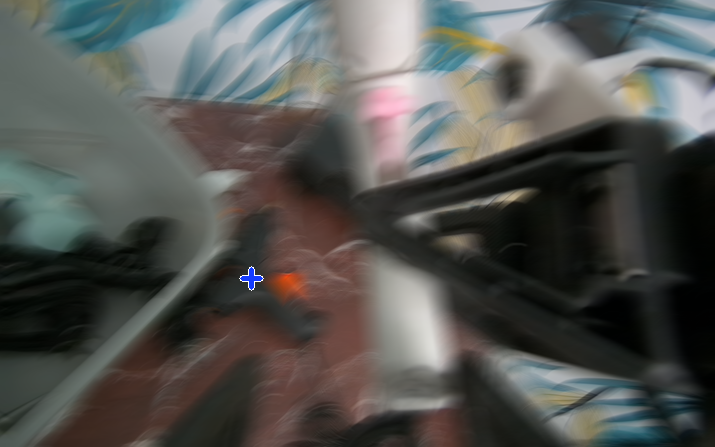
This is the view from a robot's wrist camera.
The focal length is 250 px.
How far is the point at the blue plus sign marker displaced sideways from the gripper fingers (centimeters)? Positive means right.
-12.3
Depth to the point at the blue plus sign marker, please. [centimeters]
29.3
